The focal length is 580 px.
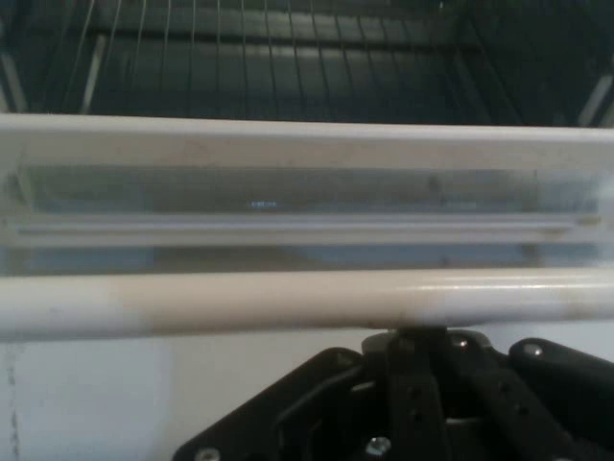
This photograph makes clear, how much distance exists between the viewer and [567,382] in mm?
128

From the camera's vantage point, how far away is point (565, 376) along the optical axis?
0.421 ft

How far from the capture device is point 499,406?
0.349 ft

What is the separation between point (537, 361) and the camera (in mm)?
132

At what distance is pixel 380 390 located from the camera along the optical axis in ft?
0.44

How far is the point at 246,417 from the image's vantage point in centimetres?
11.1

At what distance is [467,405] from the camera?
4.72 inches

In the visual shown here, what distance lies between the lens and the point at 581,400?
127mm
